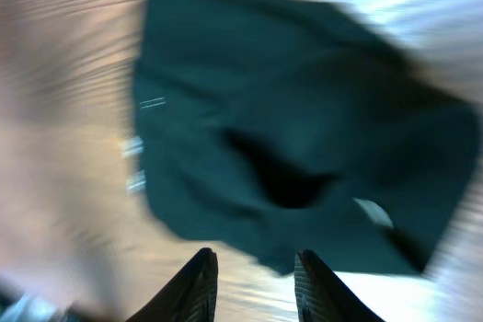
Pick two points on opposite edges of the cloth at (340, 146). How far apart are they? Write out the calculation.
Actual span ≈ 29.5 cm
Edges: (135, 104), (471, 173)
Span in pixels = √((471 − 135)² + (173 − 104)²) = 343 px
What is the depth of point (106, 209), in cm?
40.8
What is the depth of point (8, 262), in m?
0.68
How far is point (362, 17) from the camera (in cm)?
18.7
